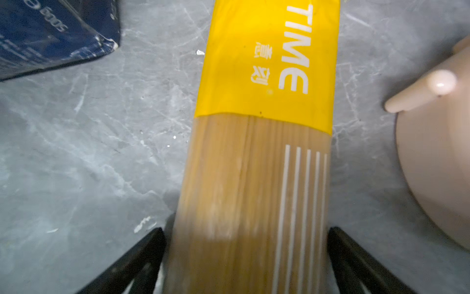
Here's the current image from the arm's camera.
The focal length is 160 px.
The axial distance from the jaws to the yellow PASTATIME bag at (267, 76) is 2.9 centimeters.
To point right at the yellow PASTATIME bag at (267, 76), I need to shift 1.3 centimeters to the right and 7.7 centimeters up.
In the end effector frame, the vertical misalignment between the approach axis and the pale pink alarm clock at (437, 152) is 4.7 centimeters up.
In this image, the pale pink alarm clock at (437, 152) sits on the gripper's right.
Along the tool axis, the pale pink alarm clock at (437, 152) sits beyond the tool tip by 0.7 centimeters.
